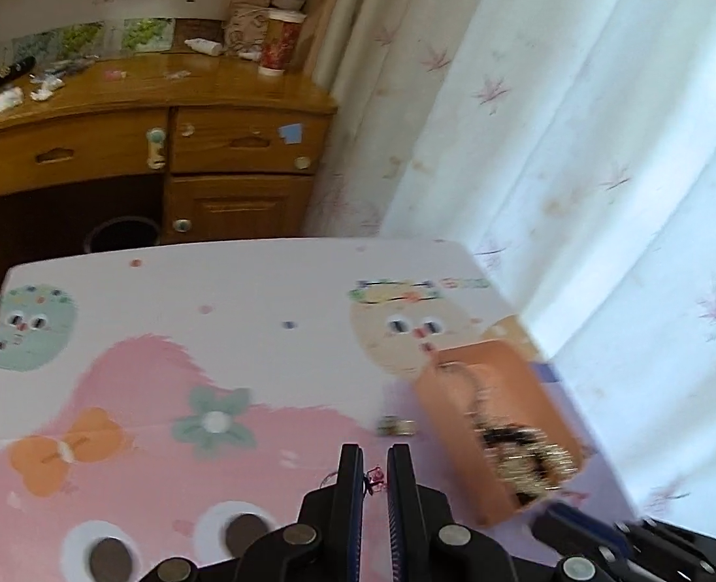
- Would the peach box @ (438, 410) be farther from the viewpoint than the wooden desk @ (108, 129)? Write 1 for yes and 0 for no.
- 0
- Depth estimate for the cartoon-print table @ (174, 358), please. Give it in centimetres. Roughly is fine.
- approx. 35 cm
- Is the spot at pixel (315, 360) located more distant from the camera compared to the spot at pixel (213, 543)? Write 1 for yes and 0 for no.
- 1
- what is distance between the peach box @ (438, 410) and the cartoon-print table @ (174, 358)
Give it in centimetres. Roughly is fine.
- approx. 26 cm
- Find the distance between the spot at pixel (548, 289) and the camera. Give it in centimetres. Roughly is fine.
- approx. 51 cm
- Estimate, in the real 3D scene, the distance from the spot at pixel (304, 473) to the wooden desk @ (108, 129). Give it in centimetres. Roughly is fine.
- approx. 72 cm
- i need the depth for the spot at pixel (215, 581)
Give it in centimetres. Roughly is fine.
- approx. 6 cm
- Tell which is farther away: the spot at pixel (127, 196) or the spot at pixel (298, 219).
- the spot at pixel (298, 219)
